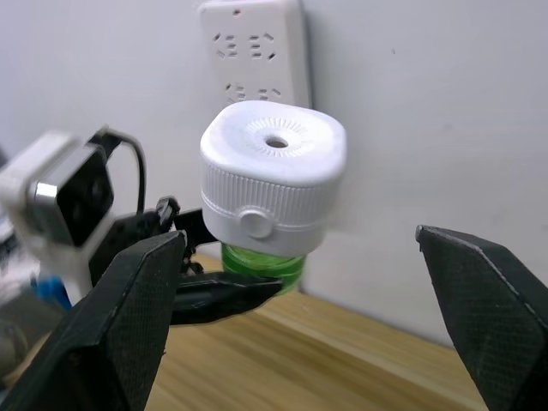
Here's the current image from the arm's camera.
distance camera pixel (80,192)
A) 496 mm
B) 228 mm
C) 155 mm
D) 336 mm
C) 155 mm
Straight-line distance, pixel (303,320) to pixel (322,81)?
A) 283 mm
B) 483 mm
A) 283 mm
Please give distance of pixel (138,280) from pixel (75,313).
13 mm
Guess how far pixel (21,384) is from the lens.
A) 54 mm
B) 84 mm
A) 54 mm
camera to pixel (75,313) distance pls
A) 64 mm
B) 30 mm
A) 64 mm
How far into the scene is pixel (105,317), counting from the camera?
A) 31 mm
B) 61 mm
B) 61 mm
